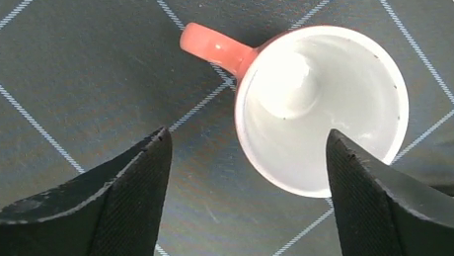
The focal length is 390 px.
> If we only count the gripper's forward direction, how far is the pale pink mug at (316, 79) from the fingertips (cm)? Round it. Spell it out.
seven centimetres
> Where does the pale pink mug at (316, 79) sit, left or right, with respect to the gripper?
right
